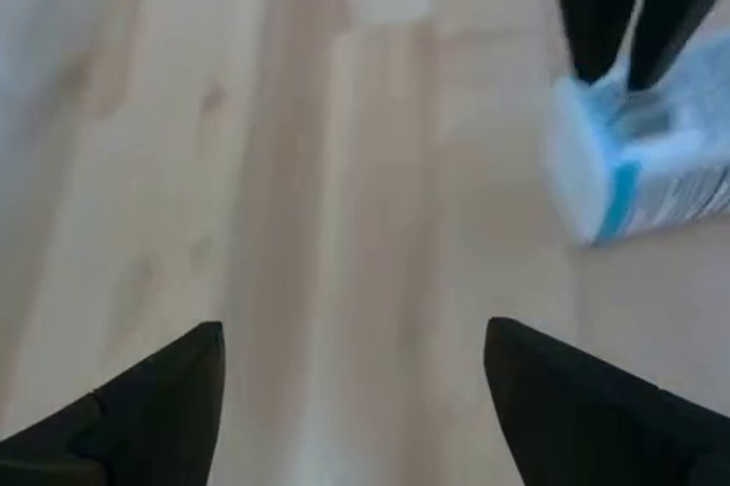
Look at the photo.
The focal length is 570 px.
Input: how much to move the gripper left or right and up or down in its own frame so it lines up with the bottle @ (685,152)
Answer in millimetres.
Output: 86 right and 30 up
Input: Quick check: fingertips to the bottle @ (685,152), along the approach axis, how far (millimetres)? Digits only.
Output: 43
